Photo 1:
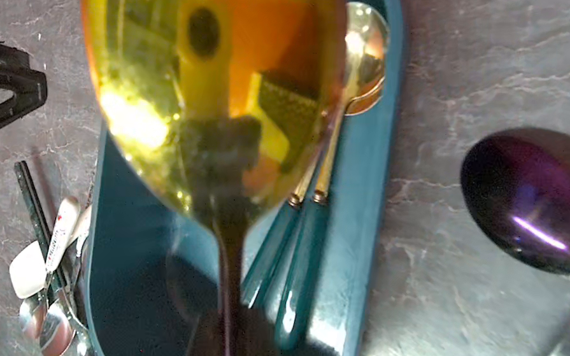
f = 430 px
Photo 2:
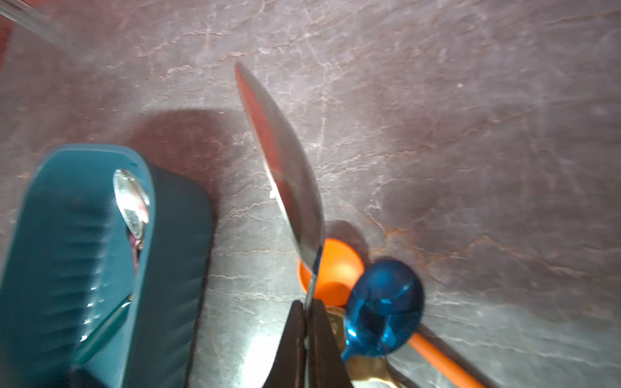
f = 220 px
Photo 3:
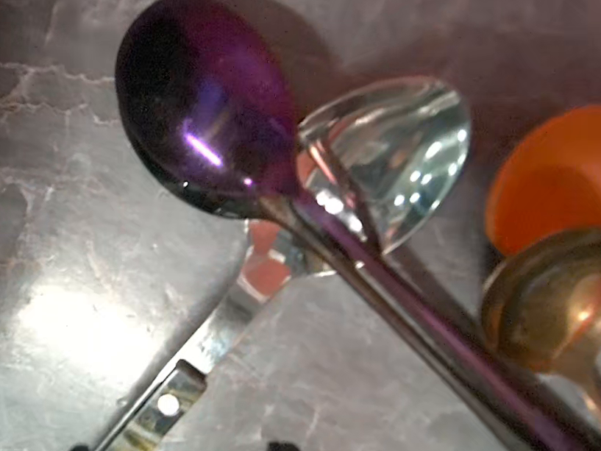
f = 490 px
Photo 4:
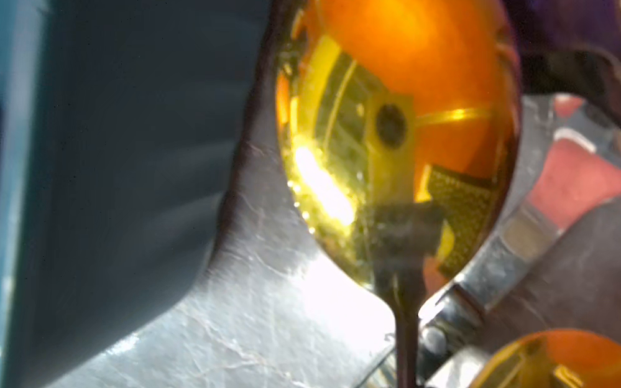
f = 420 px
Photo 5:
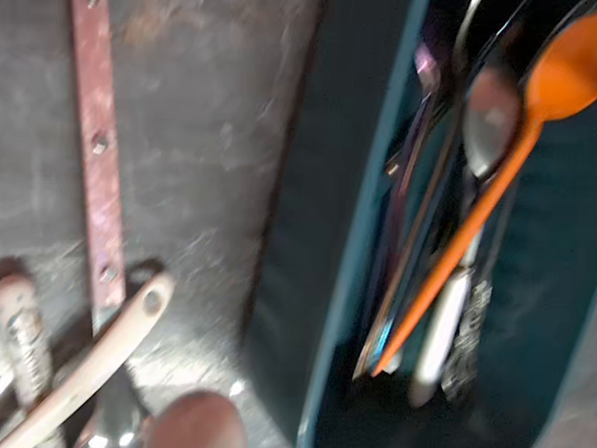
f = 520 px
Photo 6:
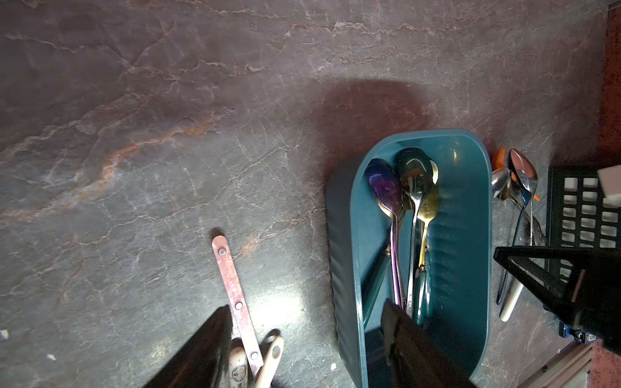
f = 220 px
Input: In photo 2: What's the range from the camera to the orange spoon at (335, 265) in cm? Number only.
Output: 15.2
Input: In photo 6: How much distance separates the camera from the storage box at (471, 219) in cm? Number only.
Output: 22.9
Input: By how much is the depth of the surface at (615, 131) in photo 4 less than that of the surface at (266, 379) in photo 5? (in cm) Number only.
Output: 13.6
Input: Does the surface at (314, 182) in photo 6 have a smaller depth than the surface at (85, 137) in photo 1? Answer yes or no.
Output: yes
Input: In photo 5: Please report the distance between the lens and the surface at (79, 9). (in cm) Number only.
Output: 16.2
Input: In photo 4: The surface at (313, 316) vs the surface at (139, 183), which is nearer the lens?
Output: surface at (139, 183)
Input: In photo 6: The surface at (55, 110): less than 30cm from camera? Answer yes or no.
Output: yes
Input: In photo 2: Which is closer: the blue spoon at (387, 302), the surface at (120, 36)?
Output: blue spoon at (387, 302)
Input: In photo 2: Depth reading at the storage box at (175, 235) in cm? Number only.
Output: 14.8
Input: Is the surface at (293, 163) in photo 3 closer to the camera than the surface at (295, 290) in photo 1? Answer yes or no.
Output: yes
